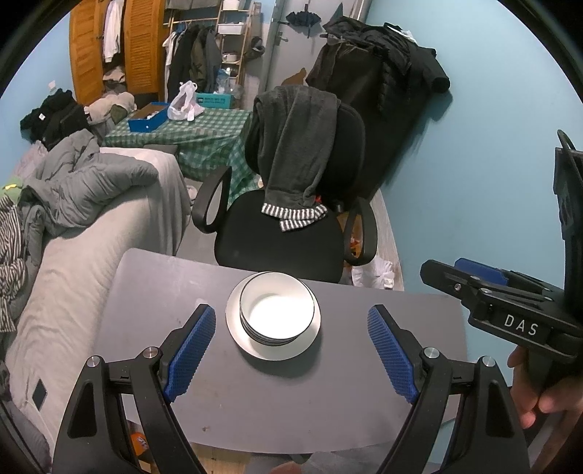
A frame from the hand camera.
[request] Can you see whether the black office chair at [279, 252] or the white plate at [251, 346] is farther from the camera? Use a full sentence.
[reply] Comparing the white plate at [251, 346] and the black office chair at [279, 252], the more distant object is the black office chair.
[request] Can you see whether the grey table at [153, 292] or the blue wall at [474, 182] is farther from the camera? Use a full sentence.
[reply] Comparing the blue wall at [474, 182] and the grey table at [153, 292], the more distant object is the blue wall.
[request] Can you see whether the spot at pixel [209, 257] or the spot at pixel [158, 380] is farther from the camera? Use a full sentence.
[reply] Comparing the spot at pixel [158, 380] and the spot at pixel [209, 257], the more distant object is the spot at pixel [209, 257].
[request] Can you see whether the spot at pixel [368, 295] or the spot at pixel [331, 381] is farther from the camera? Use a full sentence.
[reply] Comparing the spot at pixel [331, 381] and the spot at pixel [368, 295], the more distant object is the spot at pixel [368, 295].
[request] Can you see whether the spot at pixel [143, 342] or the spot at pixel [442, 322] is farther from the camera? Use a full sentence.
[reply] Comparing the spot at pixel [442, 322] and the spot at pixel [143, 342], the more distant object is the spot at pixel [442, 322].
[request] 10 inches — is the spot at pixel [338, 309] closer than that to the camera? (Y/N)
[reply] N
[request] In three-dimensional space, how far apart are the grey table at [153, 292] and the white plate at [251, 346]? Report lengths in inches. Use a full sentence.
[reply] The 3D distance between the grey table at [153, 292] and the white plate at [251, 346] comes to 9.5 inches.
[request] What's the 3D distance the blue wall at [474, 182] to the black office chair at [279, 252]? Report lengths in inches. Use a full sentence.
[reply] The distance from the blue wall at [474, 182] to the black office chair at [279, 252] is 28.3 inches.
